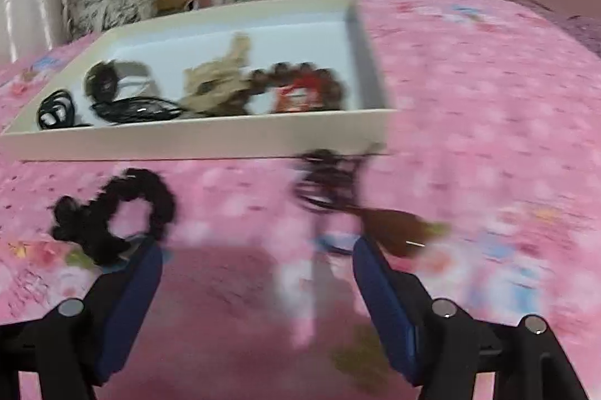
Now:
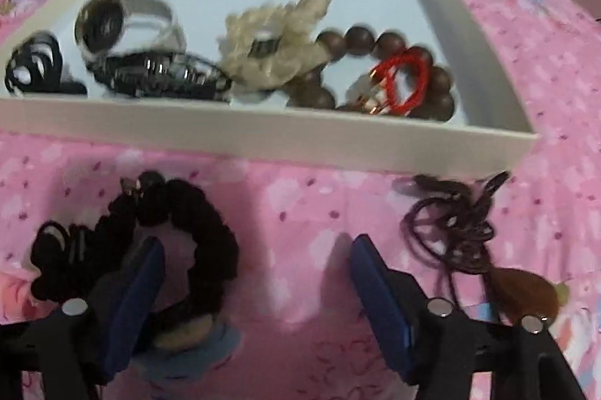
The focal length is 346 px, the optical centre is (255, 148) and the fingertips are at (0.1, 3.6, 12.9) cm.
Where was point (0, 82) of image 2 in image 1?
[31, 128]
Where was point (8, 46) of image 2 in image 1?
[34, 102]
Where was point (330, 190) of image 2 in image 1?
[244, 170]
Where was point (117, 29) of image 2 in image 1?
[114, 86]
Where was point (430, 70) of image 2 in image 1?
[326, 84]
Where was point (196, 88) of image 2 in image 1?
[159, 114]
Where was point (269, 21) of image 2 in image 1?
[210, 69]
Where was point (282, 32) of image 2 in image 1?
[217, 75]
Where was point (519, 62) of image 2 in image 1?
[424, 65]
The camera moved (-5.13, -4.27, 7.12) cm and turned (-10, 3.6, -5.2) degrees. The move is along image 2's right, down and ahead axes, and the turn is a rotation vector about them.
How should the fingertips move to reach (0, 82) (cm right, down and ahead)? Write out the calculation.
In image 1: (31, 128)
Lens distortion: too large to triangulate
Depth by eye ~ 20.1 cm
Right of the camera ~ -18.8 cm
Down from the camera ~ -4.9 cm
From the fingertips = (right, down, depth) - fingertips = (-18.8, -4.9, 20.1) - (0.1, 3.6, 12.9) = (-18.9, -8.5, 7.2) cm
Would closing now pinch that exact spot? no
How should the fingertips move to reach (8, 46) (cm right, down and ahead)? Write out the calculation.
In image 1: (34, 102)
Lens distortion: too large to triangulate
Depth by eye ~ 20.4 cm
Right of the camera ~ -18.8 cm
Down from the camera ~ -7.8 cm
From the fingertips = (right, down, depth) - fingertips = (-18.8, -7.8, 20.4) - (0.1, 3.6, 12.9) = (-18.9, -11.4, 7.5) cm
Would closing now pinch that exact spot? no
